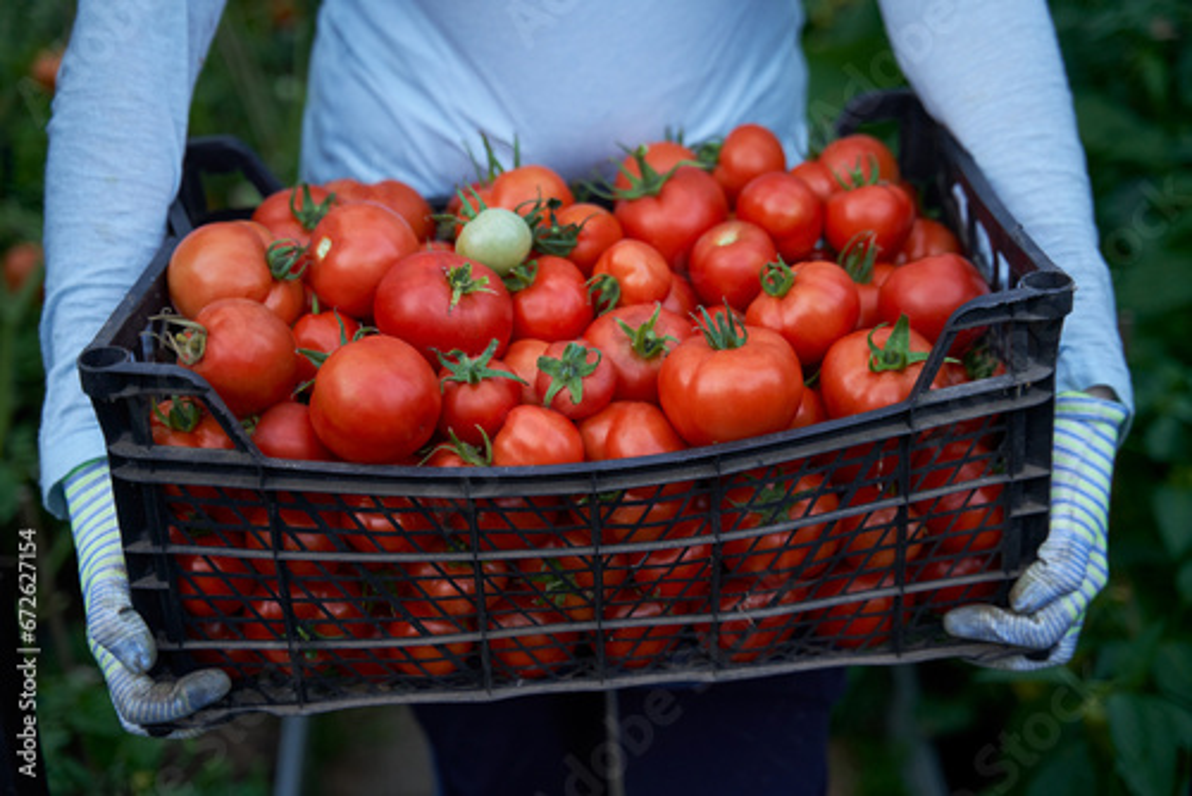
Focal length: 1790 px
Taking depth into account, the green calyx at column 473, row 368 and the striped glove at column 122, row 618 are 23.2 centimetres apart.
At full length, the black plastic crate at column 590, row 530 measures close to 50.1 centimetres.
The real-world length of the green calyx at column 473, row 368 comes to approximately 4.7 centimetres.
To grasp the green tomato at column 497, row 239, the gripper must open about 4.6 centimetres.
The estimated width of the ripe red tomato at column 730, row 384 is 7.9 centimetres.
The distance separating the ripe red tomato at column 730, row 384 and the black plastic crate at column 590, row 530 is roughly 10.8 centimetres.
